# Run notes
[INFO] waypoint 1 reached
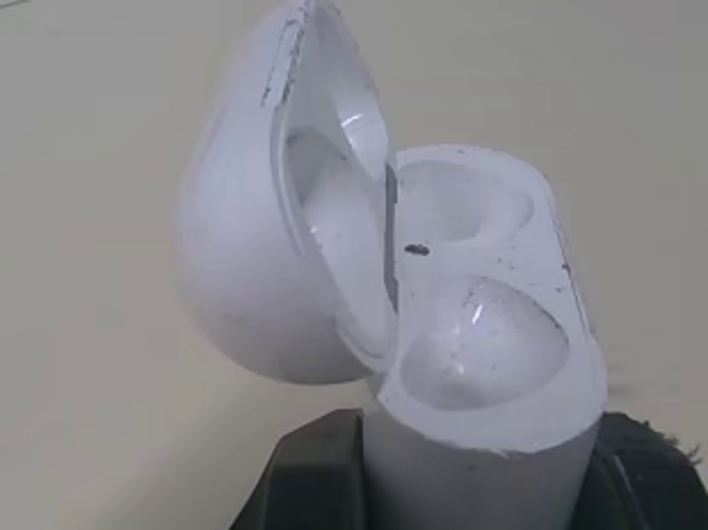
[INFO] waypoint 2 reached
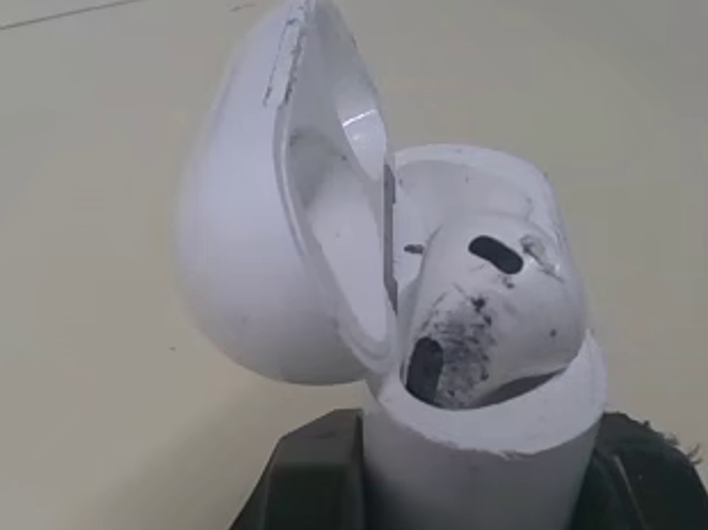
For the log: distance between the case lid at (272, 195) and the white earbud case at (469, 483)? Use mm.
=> About 27 millimeters, straight-line.
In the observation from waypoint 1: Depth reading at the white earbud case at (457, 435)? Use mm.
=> Maybe 70 millimeters.
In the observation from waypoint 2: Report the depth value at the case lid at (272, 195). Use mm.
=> Somewhere near 68 millimeters.
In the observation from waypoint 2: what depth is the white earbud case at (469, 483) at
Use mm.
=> Approximately 70 millimeters.
